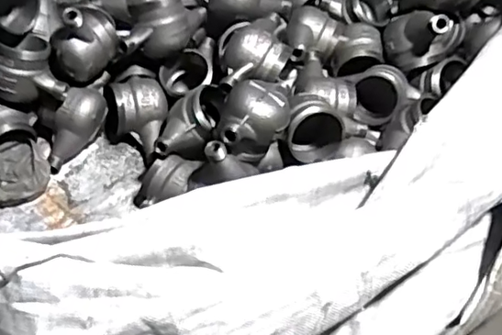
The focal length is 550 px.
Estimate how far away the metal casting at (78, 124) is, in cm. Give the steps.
Endpoints: (99, 91), (50, 166)
Actual size ≈ 13.1 cm
Size in the image = √((99 − 50)² + (166 − 91)²) = 90 px
Depth = focal length × actual size ÷ size in the image = 550 × 13.1 ÷ 90 = 80.1 cm
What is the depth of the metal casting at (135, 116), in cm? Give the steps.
Endpoints: (148, 77), (148, 161)
Actual size ≈ 12.5 cm
Size in the image = 161 − 77 = 84 px
Depth = focal length × actual size ÷ size in the image = 550 × 12.5 ÷ 84 = 81.8 cm
